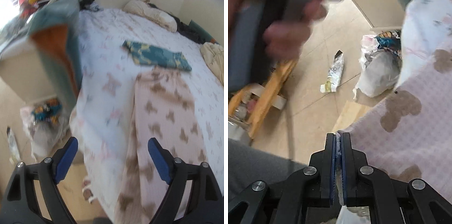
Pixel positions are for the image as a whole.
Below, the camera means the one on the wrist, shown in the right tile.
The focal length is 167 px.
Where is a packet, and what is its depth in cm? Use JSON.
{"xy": [333, 73], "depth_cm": 107.3}
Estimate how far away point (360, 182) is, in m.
0.069
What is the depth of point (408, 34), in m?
0.272
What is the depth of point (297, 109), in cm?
124.7
